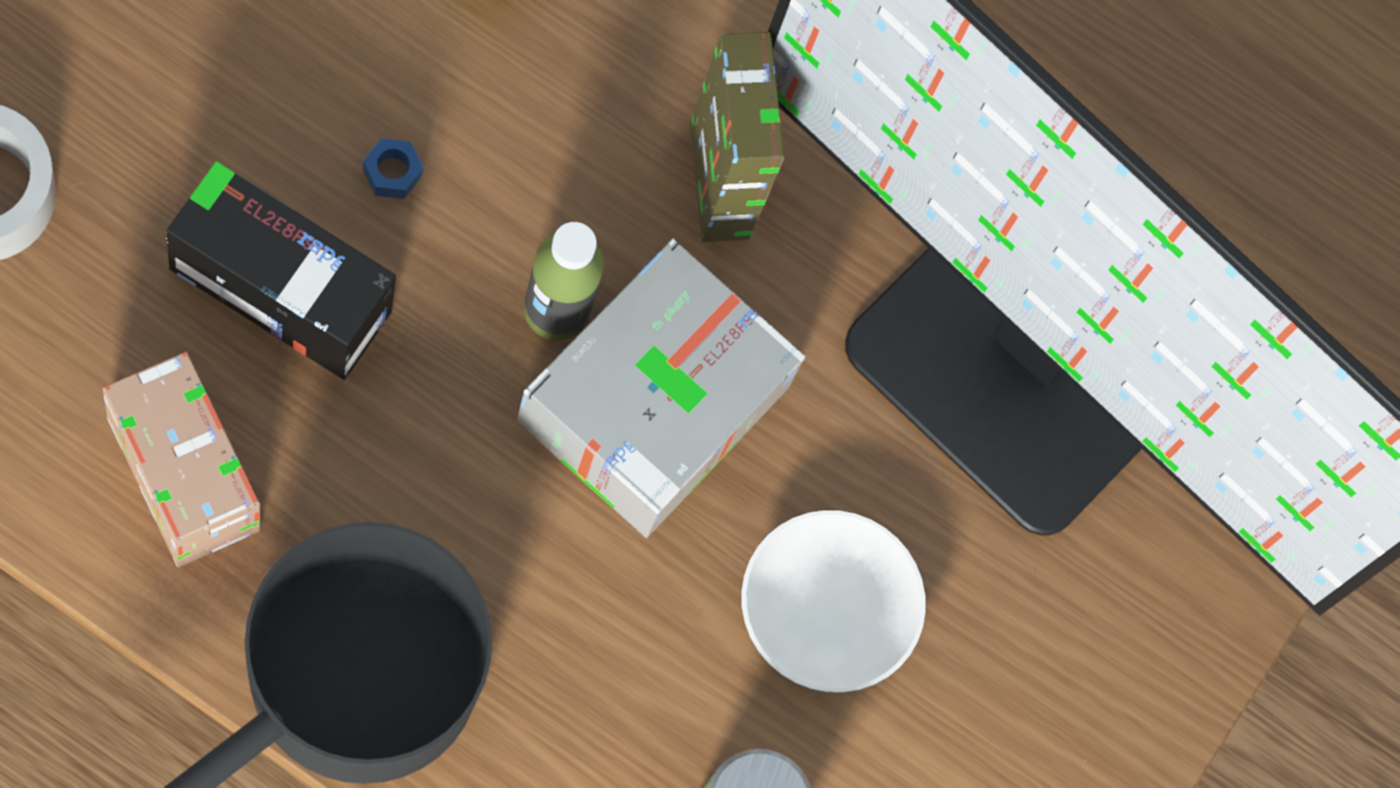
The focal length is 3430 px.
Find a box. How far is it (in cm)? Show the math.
Position in the image: (182, 459)
Endpoints: (141, 371), (223, 546)
Size in the image = √((223 − 141)² + (546 − 371)²) = 193 px
Actual size ≈ 13.8 cm
Distance from the camera = focal length × actual size / size in the image = 3430 × 13.8 / 193 = 245.3 cm
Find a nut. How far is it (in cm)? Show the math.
Position in the image: (399, 153)
Endpoints: (363, 165), (422, 171)
Size in the image = √((422 − 363)² + (171 − 165)²) = 59 px
Actual size ≈ 4.4 cm
Distance from the camera = focal length × actual size / size in the image = 3430 × 4.4 / 59 = 255.8 cm
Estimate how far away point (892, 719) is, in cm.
248.9
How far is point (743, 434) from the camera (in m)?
2.53
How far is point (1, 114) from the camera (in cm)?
248.4
